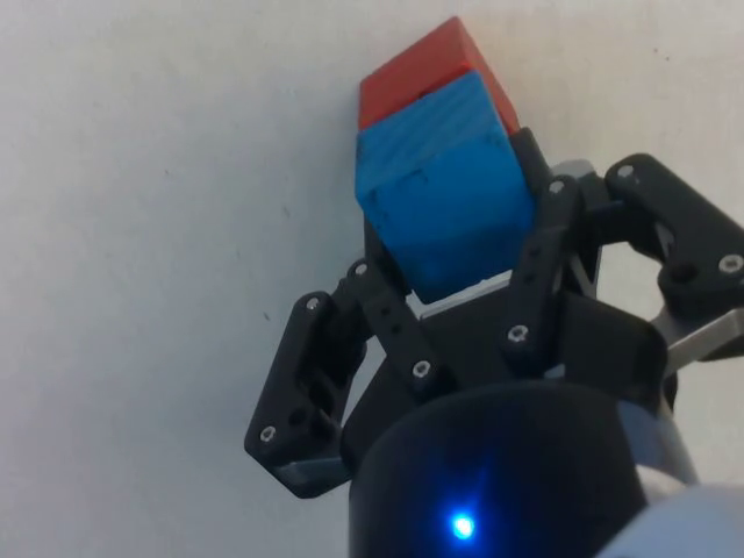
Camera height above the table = 300 mm
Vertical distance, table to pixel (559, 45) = 0 mm
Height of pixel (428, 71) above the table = 35 mm
